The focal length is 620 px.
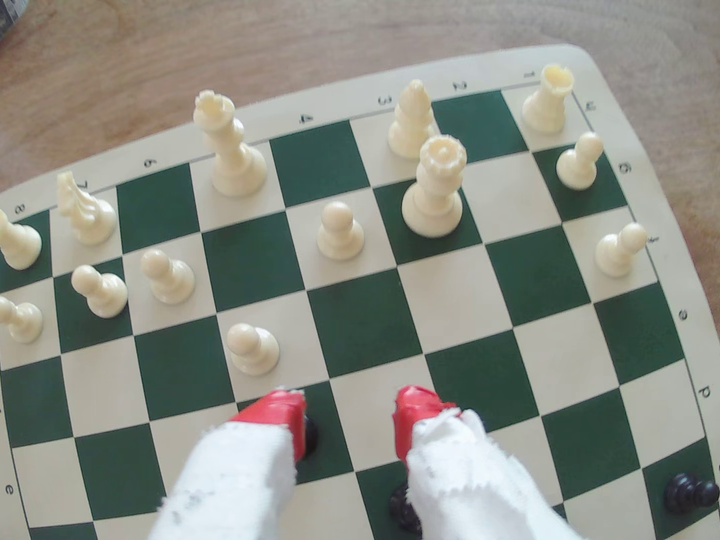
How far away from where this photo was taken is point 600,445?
221 mm

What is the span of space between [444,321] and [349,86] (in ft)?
0.40

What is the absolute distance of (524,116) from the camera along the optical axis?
271 millimetres

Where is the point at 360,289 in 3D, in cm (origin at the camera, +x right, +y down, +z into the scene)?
(0.0, 0.8, 24.6)

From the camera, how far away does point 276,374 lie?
23.4 cm

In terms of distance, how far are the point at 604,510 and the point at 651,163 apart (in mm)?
163

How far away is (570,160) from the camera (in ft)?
0.83

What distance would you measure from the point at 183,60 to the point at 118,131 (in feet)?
0.17

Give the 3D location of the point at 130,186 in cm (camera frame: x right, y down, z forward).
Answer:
(-10.5, -3.9, 26.6)

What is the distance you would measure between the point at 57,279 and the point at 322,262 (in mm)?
122

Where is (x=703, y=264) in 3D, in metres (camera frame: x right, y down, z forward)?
(0.161, -0.004, 0.246)

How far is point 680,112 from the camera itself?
27.5 centimetres

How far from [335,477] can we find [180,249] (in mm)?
115

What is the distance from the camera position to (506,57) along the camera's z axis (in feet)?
0.94

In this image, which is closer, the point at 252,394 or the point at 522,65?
the point at 252,394

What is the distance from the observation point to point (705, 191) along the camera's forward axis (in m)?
0.26

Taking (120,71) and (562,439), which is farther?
(120,71)

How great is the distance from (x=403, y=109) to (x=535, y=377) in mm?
121

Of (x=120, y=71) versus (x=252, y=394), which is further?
(x=120, y=71)

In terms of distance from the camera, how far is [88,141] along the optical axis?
277mm

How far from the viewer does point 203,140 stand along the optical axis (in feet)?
0.90
